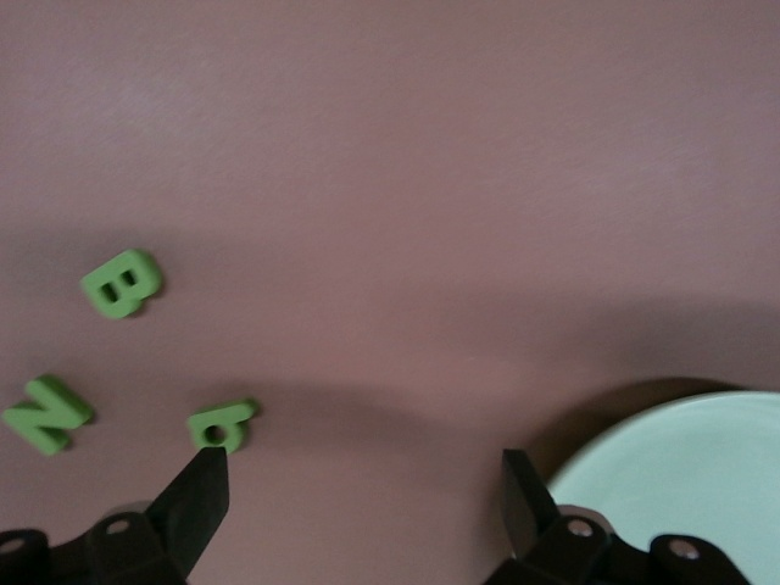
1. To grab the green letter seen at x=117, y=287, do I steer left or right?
left
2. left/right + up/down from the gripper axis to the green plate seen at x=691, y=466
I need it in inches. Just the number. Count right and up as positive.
(6.2, -1.0)
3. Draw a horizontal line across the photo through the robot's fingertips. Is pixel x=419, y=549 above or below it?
below
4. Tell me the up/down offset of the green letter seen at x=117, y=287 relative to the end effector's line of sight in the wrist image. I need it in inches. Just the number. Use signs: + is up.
2.5
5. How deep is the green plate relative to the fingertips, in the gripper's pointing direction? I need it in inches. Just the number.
2.5
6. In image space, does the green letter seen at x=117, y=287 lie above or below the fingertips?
above
